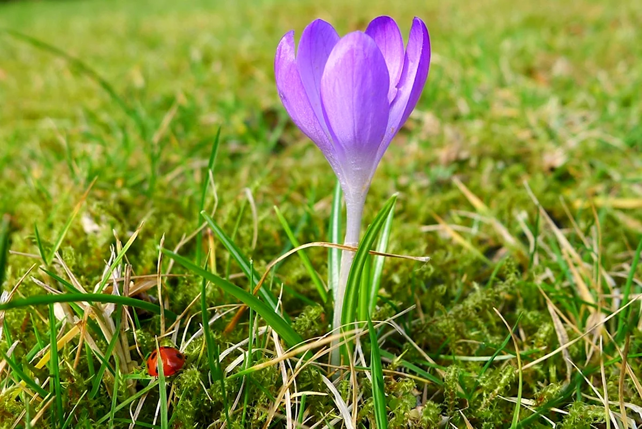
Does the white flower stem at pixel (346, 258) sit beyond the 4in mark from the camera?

Yes

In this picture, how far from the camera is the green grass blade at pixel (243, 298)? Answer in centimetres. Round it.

15cm

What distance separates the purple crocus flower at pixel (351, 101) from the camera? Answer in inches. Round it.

5in

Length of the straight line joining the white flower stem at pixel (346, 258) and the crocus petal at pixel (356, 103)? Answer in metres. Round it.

0.03m

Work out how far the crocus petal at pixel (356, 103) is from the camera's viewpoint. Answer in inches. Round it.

5in

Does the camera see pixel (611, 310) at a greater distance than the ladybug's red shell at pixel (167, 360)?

Yes

